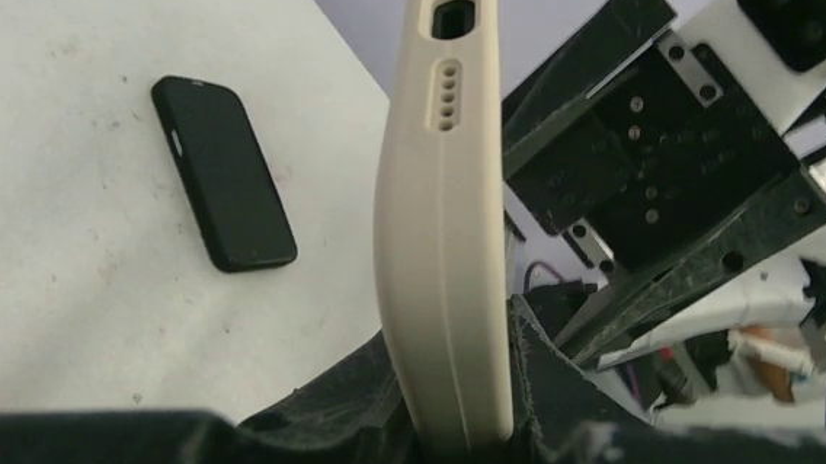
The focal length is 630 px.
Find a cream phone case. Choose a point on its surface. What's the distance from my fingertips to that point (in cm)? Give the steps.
Where the fingertips would meet: pixel (473, 303), depth: about 14.9 cm
Cream phone case: pixel (441, 261), depth: about 6.4 cm
Ahead = object depth - fingertip depth = 6.4 - 14.9 = -8.5 cm
Right of the fingertips: about 0.0 cm
Down from the fingertips: about -1.4 cm
Straight-line distance = sqrt(ahead^2 + right^2 + down^2) = sqrt((-8.5)^2 + 0.0^2 + (-1.4)^2) = 8.6 cm
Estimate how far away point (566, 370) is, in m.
0.10
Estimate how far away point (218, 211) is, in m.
0.43
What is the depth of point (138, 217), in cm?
39.1
